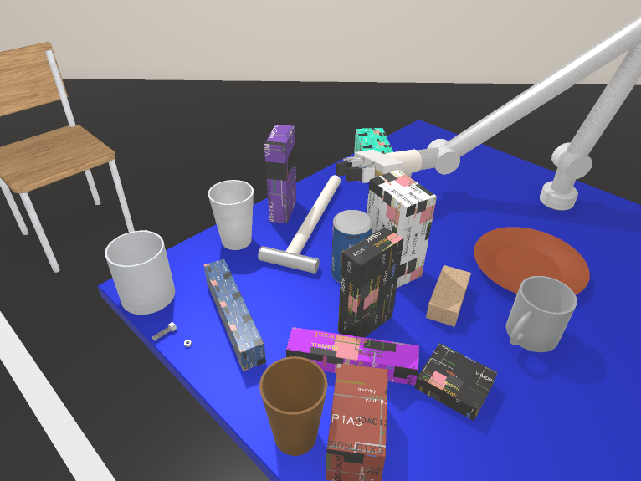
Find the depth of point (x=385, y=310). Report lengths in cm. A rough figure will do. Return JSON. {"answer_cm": 79}
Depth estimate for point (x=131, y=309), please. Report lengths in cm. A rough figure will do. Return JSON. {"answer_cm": 82}
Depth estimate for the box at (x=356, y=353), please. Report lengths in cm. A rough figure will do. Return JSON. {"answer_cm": 72}
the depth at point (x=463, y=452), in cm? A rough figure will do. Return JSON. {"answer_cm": 64}
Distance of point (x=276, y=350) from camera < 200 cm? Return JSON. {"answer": true}
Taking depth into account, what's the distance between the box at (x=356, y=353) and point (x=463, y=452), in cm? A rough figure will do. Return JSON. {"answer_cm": 19}
